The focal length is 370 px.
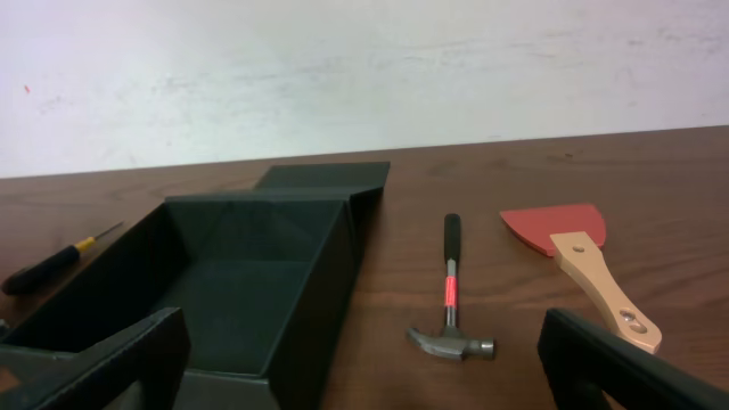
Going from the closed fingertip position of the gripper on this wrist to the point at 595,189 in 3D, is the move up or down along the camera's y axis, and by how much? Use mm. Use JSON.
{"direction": "up", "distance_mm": 51}

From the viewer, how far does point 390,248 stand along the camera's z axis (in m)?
0.392

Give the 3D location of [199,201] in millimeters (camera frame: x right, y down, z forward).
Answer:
(-159, -2, 364)

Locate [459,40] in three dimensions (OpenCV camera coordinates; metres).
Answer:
(0.138, -0.228, 0.515)

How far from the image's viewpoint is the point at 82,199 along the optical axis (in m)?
0.609

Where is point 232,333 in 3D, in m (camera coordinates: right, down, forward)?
(-0.110, 0.111, 0.316)

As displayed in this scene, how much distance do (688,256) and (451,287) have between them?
21.5cm

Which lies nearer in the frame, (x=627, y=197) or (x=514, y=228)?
(x=514, y=228)

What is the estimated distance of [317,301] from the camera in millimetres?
251

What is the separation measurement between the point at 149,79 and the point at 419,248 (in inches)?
20.89

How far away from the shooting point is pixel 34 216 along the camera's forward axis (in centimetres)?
57.8

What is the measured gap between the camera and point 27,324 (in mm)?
258

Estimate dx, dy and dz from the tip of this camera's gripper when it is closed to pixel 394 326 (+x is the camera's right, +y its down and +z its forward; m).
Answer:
(0.028, 0.066, 0.210)

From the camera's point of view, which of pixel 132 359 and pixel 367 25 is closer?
pixel 132 359

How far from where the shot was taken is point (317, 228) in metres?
0.347

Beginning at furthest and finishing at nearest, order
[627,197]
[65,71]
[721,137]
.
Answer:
[65,71]
[721,137]
[627,197]

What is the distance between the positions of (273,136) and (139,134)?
0.840 feet

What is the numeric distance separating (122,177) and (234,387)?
63.7cm

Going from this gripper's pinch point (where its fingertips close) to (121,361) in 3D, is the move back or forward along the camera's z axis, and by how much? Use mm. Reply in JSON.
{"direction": "back", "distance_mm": 24}

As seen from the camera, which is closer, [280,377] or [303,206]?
[280,377]

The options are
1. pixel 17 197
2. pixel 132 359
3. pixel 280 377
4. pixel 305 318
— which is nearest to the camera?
pixel 132 359

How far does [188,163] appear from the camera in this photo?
2.261 ft

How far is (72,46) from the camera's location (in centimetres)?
59.2

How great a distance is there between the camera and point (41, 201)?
0.628 meters

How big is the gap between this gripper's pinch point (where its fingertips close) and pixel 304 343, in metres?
0.148

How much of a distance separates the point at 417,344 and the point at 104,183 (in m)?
0.644

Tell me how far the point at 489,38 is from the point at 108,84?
617 mm
